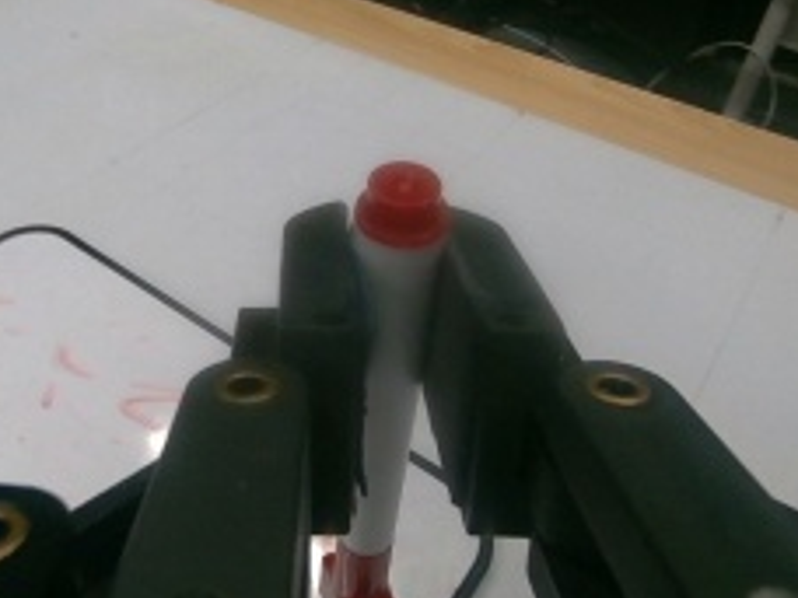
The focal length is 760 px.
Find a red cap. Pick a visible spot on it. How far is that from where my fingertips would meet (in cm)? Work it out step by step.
Where the fingertips would meet: at (384, 292), depth ≈ 11.2 cm
Red cap: at (400, 204), depth ≈ 9.0 cm
Ahead = object depth - fingertip depth = 9.0 - 11.2 = -2.2 cm
Right of the fingertips ≈ 0.0 cm
Down from the fingertips ≈ -1.2 cm
Total distance = sqrt(ahead^2 + right^2 + down^2) = sqrt((-2.2)^2 + 0.0^2 + (-1.2)^2) = 2.5 cm
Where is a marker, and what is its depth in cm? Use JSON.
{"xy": [390, 337], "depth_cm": 9.6}
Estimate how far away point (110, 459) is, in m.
0.211
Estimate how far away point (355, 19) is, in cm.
48.1
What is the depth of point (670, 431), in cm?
6.5
